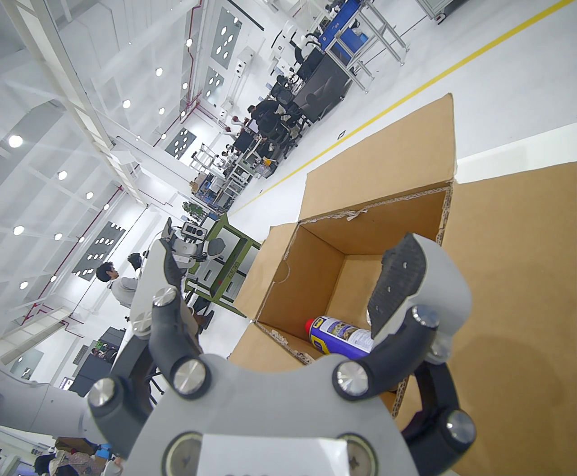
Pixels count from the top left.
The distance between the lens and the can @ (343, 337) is 34 cm.
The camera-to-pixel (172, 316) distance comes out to 7 cm.
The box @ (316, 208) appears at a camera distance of 43 cm.
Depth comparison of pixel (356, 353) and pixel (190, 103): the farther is pixel (190, 103).
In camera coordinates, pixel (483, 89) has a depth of 124 cm.
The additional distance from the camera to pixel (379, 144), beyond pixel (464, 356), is 19 cm.
